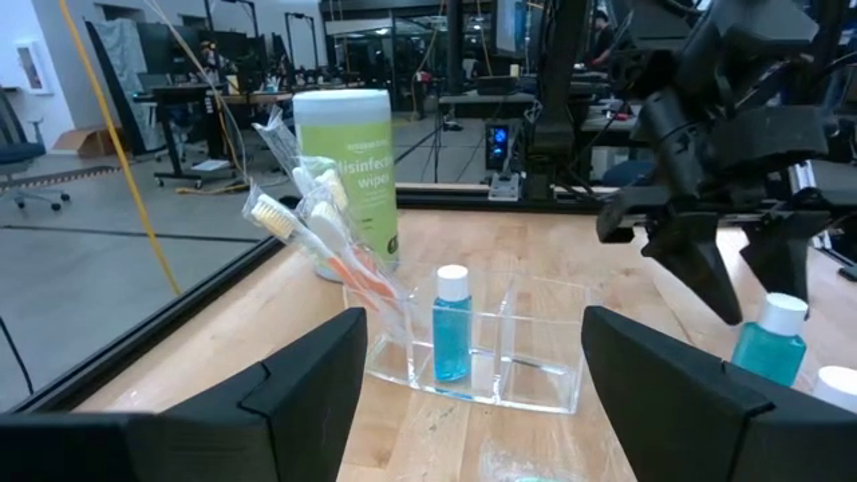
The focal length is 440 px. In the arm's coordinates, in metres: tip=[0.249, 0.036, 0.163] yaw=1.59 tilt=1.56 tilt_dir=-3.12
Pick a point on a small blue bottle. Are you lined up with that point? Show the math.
Small blue bottle: pixel (453, 305)
Spot straight below the gripper: below the image
Error right in the image ≈ 0.001 m
Error up in the image ≈ 0.185 m
Image right, in the arm's axes = (cos(yaw), sin(yaw)) = (cos(1.59), sin(1.59)) = (-0.019, 1.000)
Image up, in the arm's axes = (-sin(yaw), cos(yaw)) = (-1.000, -0.019)
Move = error right × image right + error up × image up = 0.001 × (-0.019, 1.000) + 0.185 × (-1.000, -0.019) = (-0.185, -0.003) m
Target = tip + move = (0.249, 0.036) + (-0.185, -0.003) = (0.064, 0.033) m
Distance to move = √((-0.185)² + (-0.003)²) = 0.185 m
Lined up (within 0.02 m)? 0.185 ≥ 0.02, so no
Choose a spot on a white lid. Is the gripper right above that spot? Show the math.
White lid: pixel (784, 312)
Spot straight below the gripper: below the image
Error right in the image ≈ 0.186 m
Error up in the image ≈ 0.119 m
Image right, in the arm's axes = (cos(yaw), sin(yaw)) = (cos(1.59), sin(1.59)) = (-0.019, 1.000)
Image up, in the arm's axes = (-sin(yaw), cos(yaw)) = (-1.000, -0.019)
Move = error right × image right + error up × image up = 0.186 × (-0.019, 1.000) + 0.119 × (-1.000, -0.019) = (-0.123, 0.184) m
Target = tip + move = (0.249, 0.036) + (-0.123, 0.184) = (0.126, 0.220) m
Distance to move = √((-0.123)² + 0.184²) = 0.221 m
Lined up (within 0.02 m)? 0.221 ≥ 0.02, so no
